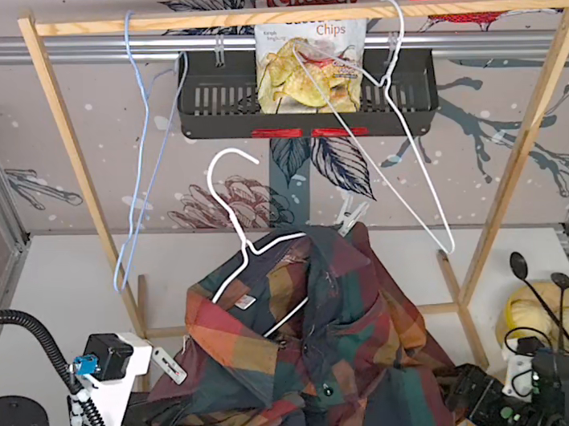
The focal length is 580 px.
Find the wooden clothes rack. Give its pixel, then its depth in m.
(128, 293), 0.963 m
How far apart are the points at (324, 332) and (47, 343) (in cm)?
37.9
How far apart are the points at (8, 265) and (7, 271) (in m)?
0.022
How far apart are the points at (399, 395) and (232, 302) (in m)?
0.272
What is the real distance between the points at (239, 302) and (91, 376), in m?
0.198
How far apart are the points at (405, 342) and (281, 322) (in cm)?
27.0
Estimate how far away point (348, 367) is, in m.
0.737
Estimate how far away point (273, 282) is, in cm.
66.7
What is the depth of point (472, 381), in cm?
76.9
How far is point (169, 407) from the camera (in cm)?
55.9
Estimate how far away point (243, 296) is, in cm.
63.5
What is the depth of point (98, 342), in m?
0.469
